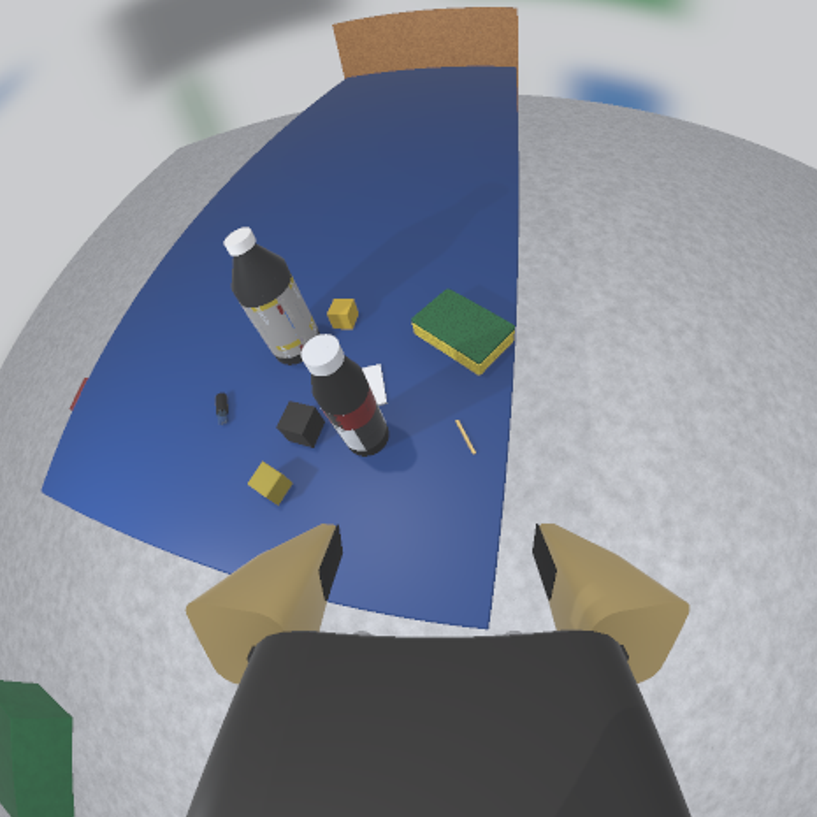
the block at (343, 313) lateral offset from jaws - Left by 11 centimetres.
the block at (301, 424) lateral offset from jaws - Left by 14 centimetres.
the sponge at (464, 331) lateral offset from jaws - Right by 3 centimetres.
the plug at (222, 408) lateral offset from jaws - Left by 26 centimetres.
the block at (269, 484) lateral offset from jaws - Left by 16 centimetres.
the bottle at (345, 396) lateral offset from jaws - Left by 7 centimetres.
